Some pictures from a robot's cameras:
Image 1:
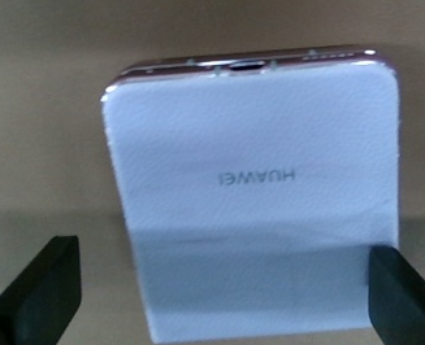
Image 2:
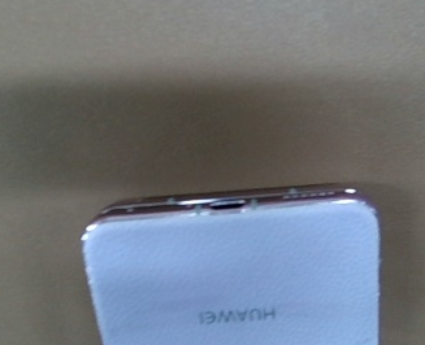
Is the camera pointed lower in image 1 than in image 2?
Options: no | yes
yes
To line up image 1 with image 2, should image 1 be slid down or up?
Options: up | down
down
